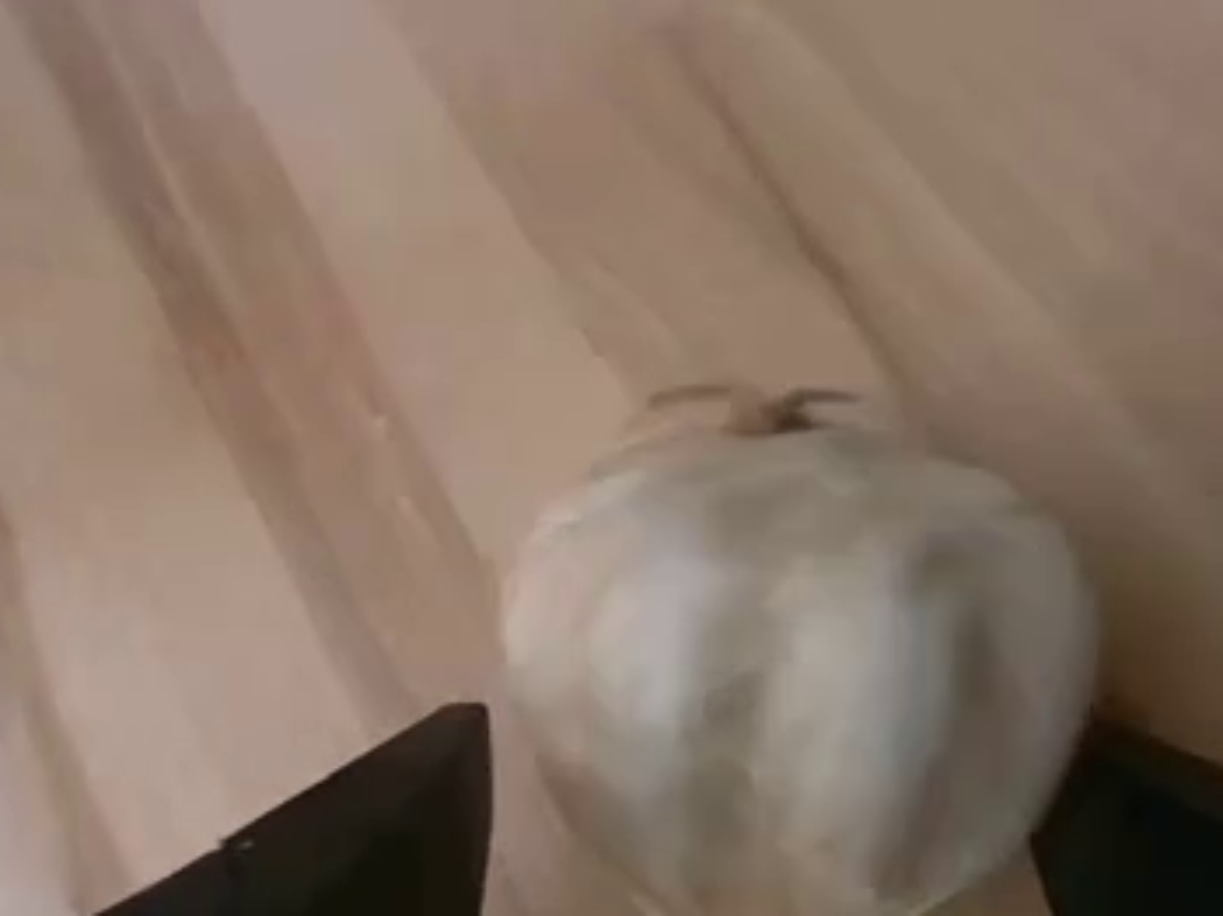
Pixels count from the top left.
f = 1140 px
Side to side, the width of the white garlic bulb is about 46 millimeters.
